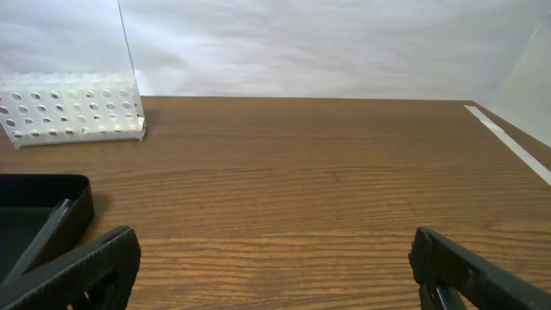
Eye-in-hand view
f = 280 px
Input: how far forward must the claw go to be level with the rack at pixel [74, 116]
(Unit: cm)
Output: 28 centimeters
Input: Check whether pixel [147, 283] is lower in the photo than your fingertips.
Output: Yes
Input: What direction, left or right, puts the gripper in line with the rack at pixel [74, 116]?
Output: Left
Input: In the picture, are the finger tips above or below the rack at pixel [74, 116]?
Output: Below
